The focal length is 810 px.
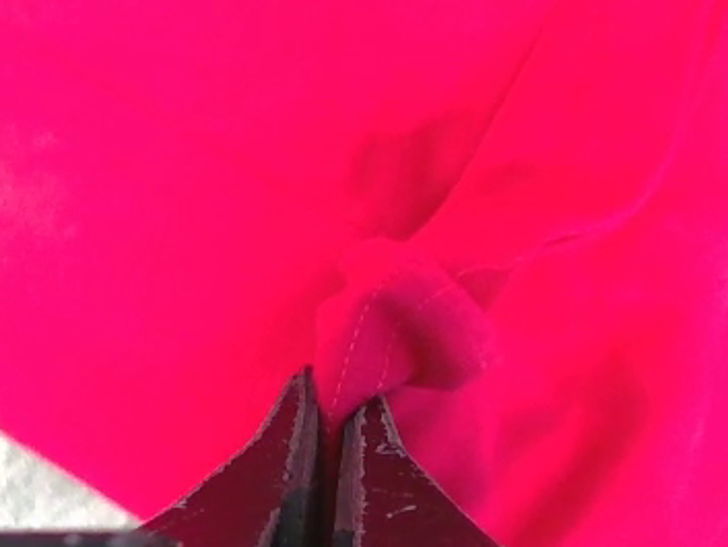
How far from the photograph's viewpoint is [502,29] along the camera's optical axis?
204mm

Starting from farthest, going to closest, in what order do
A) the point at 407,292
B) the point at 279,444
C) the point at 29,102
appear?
1. the point at 29,102
2. the point at 407,292
3. the point at 279,444

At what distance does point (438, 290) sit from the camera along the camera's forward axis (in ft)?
0.555

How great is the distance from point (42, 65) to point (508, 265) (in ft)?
0.384

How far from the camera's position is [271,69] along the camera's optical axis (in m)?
0.196

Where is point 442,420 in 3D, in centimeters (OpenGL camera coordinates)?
(1.9, -3.5, -19.2)

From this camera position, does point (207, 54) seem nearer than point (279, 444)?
No

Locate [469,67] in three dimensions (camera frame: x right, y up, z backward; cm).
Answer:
(2.6, 5.2, -20.3)

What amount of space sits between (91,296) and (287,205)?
0.167 ft

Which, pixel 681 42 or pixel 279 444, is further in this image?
pixel 681 42

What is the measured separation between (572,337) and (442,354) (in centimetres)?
4.4

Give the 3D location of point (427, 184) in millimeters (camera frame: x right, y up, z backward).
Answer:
(16, 22, -201)

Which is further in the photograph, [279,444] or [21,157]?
[21,157]

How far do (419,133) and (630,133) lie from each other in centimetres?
5.1

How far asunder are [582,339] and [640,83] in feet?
0.211

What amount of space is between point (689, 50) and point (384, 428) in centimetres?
13.8

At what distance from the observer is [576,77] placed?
19.7cm

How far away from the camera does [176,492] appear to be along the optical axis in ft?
0.640

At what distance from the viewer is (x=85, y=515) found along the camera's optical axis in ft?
0.645

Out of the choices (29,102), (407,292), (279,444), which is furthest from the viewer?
(29,102)

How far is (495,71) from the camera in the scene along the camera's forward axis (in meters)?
0.204

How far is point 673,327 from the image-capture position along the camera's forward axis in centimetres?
20.1

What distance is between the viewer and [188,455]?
19.5 cm
